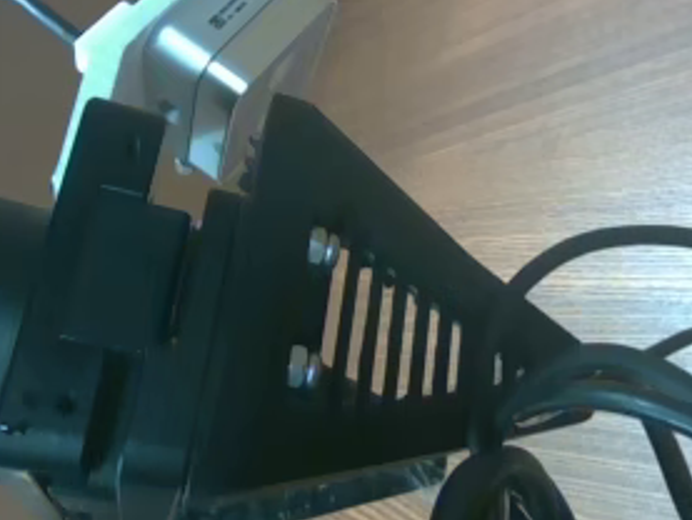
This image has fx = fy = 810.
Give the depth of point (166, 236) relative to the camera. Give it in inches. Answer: 5.3
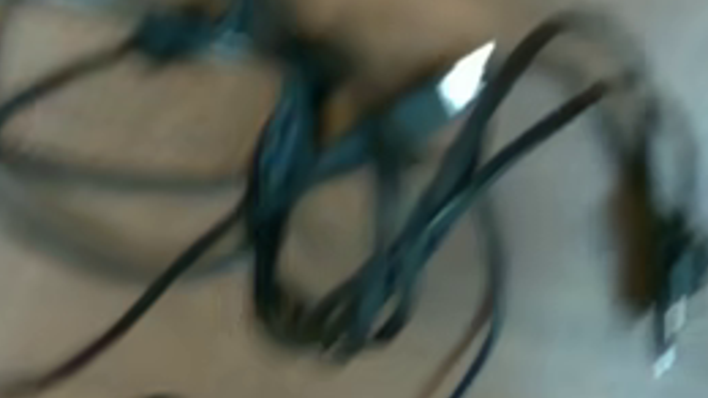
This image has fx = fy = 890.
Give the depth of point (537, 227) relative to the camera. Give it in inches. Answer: 10.3
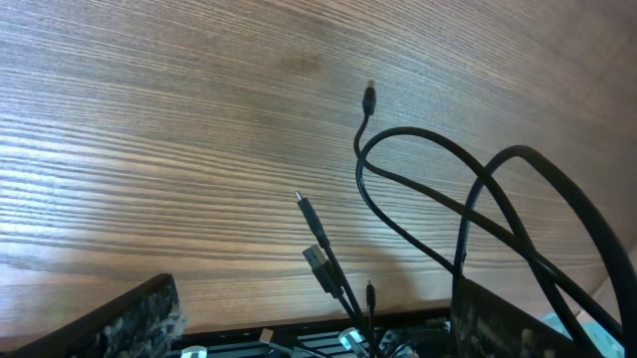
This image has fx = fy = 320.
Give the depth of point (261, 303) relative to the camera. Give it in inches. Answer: 15.0
